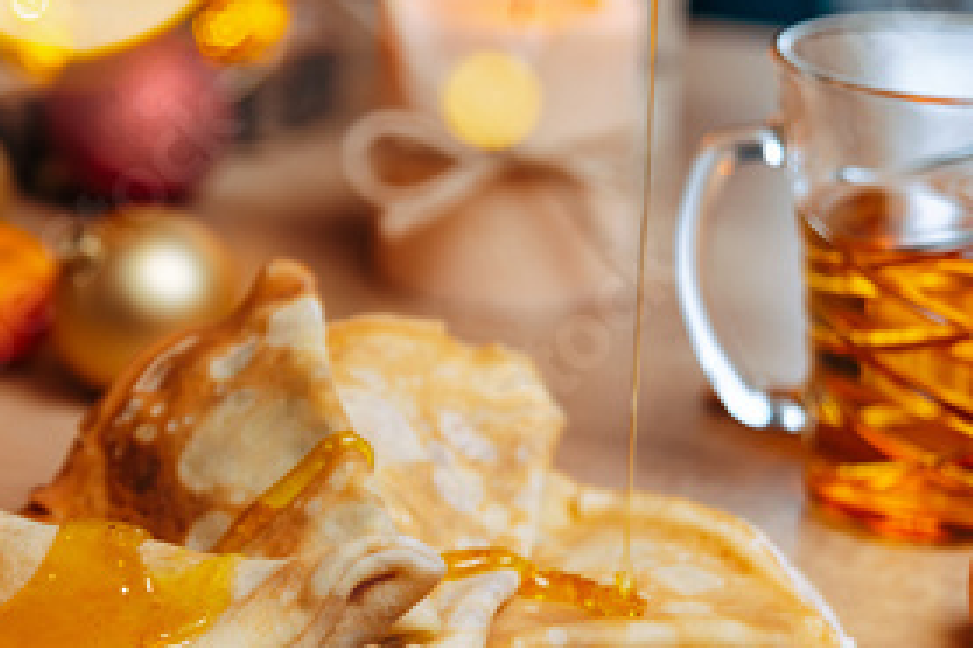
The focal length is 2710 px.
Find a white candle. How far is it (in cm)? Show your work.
Pixel: (519, 47)
Edge pixels: (383, 12), (645, 78)
Size in the image = √((645 − 383)² + (78 − 12)²) = 270 px
Actual size ≈ 8.6 cm
Distance from the camera = focal length × actual size ÷ size in the image = 2710 × 8.6 ÷ 270 = 86.3 cm
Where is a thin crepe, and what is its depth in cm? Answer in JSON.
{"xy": [194, 502], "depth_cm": 62.2}
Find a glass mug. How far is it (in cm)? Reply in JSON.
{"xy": [936, 257], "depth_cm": 67.7}
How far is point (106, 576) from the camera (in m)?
0.58
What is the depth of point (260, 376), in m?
0.63
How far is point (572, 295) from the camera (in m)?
0.90
